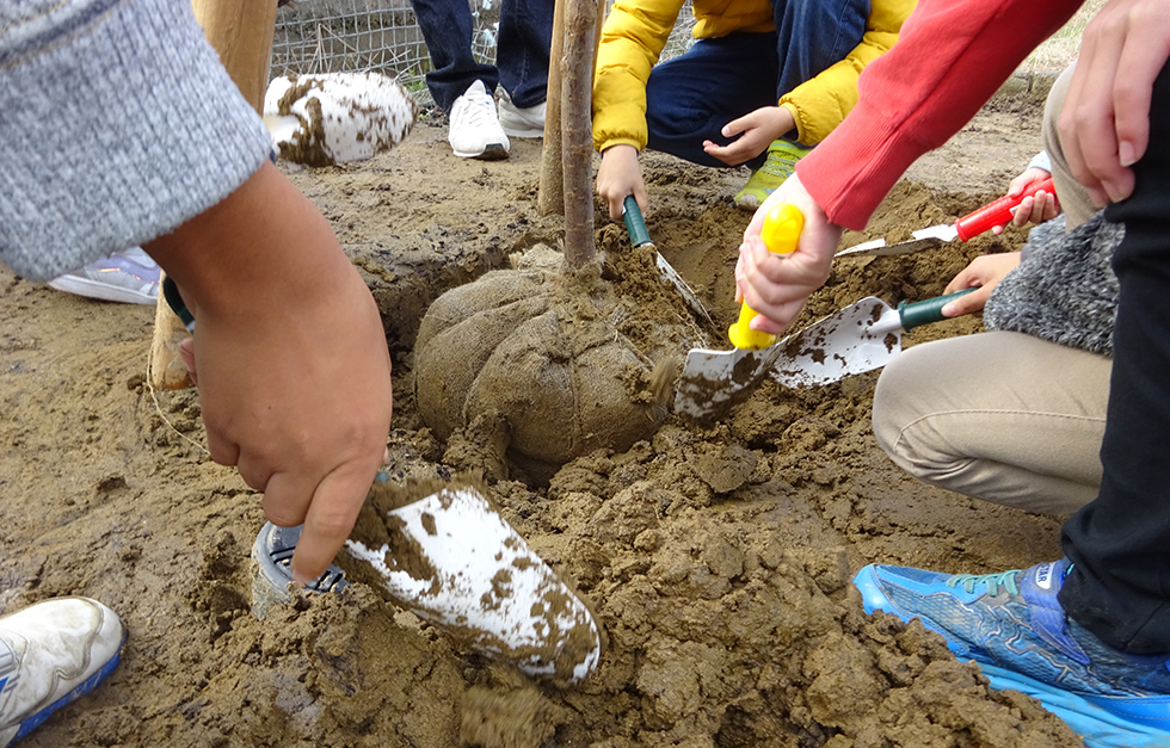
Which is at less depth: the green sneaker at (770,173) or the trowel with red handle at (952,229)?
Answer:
The trowel with red handle.
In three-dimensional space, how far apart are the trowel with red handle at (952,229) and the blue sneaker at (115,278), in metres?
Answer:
Around 0.922 metres.
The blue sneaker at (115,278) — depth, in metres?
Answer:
Around 0.927 metres.
